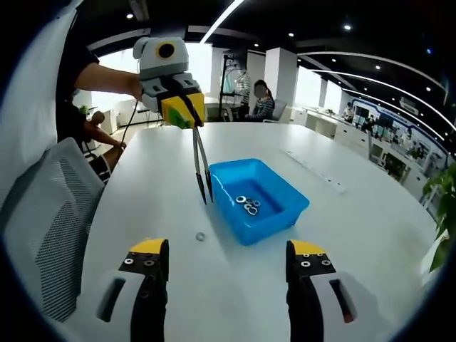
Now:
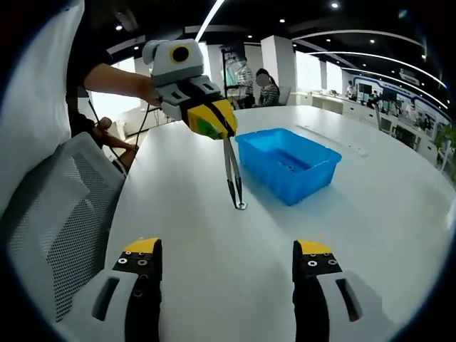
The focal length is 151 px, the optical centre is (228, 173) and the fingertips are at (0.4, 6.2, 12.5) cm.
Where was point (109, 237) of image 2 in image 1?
[87, 244]
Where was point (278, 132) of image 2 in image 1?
[253, 163]
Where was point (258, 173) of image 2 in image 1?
[222, 205]
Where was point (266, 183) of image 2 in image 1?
[227, 216]
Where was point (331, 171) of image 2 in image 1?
[294, 217]
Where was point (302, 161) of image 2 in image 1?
[272, 196]
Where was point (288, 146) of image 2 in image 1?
[261, 178]
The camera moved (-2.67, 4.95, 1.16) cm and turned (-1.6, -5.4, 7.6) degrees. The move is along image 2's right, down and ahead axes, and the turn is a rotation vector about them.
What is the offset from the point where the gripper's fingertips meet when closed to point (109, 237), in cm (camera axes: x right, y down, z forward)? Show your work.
Same point in image 1: (87, 244)
Lens distortion: too large to triangulate
Depth by eye ~ 15.5 cm
Right of the camera ~ -17.6 cm
Down from the camera ~ 9.4 cm
From the fingertips = (right, down, depth) - fingertips = (-17.6, 9.4, 15.5) - (0.4, 6.2, 12.5) = (-18.0, 3.2, 3.0) cm
Would the fingertips close on that exact spot? no
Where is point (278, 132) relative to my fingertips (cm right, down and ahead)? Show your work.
Same point in image 1: (253, 163)
Lens distortion: too large to triangulate
Depth by eye ~ 31.4 cm
Right of the camera ~ 11.1 cm
Down from the camera ~ -9.3 cm
From the fingertips = (right, down, depth) - fingertips = (11.1, -9.3, 31.4) - (0.4, 6.2, 12.5) = (10.7, -15.5, 18.9) cm
Would the fingertips close on that exact spot? no
